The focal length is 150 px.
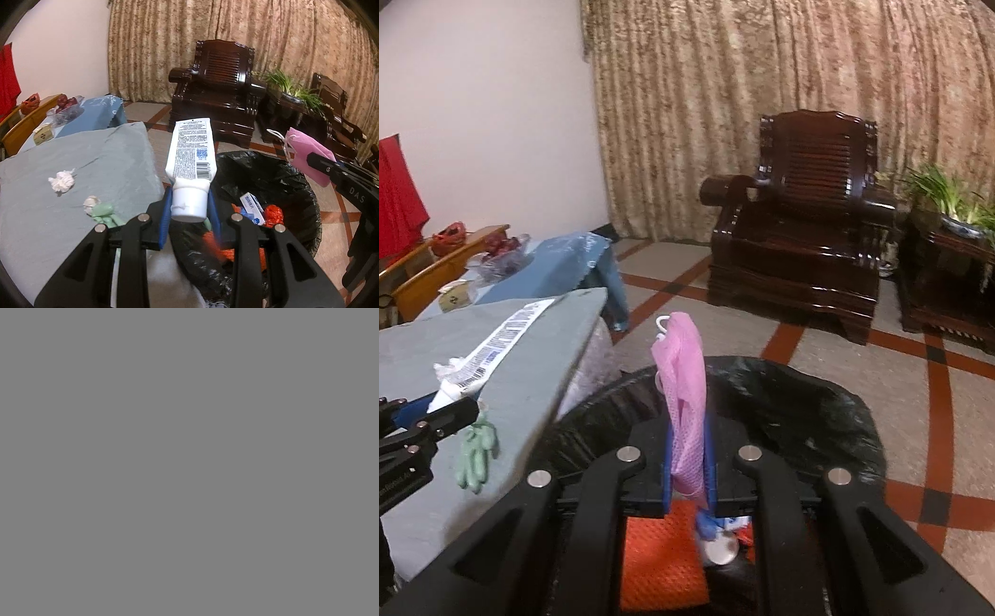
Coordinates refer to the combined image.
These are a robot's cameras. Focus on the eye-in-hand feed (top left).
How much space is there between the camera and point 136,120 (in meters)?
1.64

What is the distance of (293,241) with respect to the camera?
5.2 cm

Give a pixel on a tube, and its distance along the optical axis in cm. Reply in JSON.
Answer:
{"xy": [192, 151], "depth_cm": 14.6}

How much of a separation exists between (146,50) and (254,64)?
1.52 meters

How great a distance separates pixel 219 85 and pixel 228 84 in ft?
0.35

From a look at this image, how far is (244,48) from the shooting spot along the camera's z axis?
1271 millimetres

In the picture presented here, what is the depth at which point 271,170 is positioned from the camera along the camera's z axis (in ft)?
1.16

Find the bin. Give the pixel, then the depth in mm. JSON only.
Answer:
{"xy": [305, 190], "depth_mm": 262}

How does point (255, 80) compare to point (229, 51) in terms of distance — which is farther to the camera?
point (229, 51)

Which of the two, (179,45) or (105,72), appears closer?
(179,45)

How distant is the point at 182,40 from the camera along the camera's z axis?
1515 millimetres

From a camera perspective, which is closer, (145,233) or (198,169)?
(145,233)

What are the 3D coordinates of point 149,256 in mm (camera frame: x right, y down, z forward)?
(-66, 162, 186)

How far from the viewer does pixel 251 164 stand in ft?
1.21

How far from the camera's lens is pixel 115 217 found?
0.22m

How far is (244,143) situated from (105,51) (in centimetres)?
254.4

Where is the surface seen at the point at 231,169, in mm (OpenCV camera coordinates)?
(109, 35, 374)

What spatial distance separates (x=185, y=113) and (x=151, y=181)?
1.08 metres

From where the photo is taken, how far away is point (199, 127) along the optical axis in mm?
176
